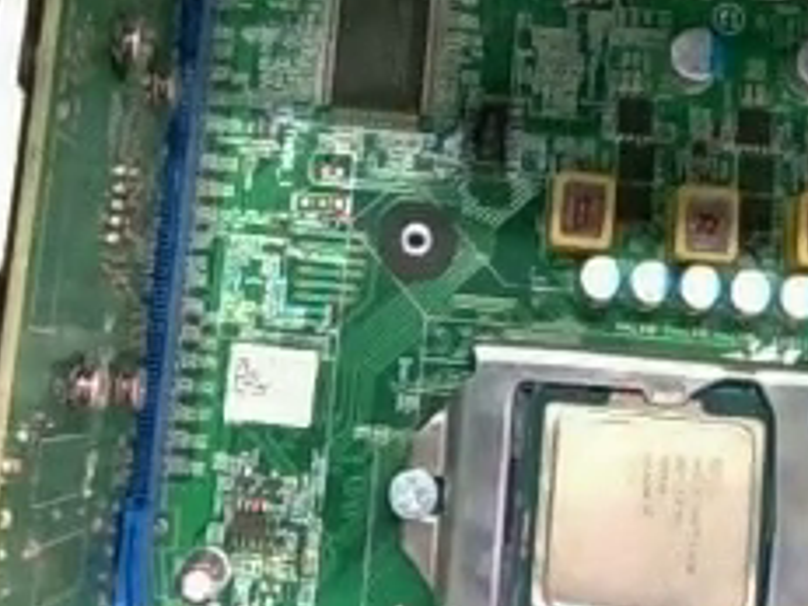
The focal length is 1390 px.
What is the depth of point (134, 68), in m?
0.169
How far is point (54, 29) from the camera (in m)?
0.141
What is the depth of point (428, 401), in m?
0.208
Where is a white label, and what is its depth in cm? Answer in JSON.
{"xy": [267, 376], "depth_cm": 20.8}
